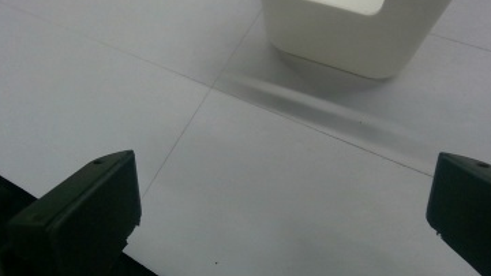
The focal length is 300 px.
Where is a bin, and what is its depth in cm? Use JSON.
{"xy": [348, 44], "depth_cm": 15.6}
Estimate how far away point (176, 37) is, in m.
0.21
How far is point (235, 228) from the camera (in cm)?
16.0
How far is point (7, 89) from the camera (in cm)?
20.9
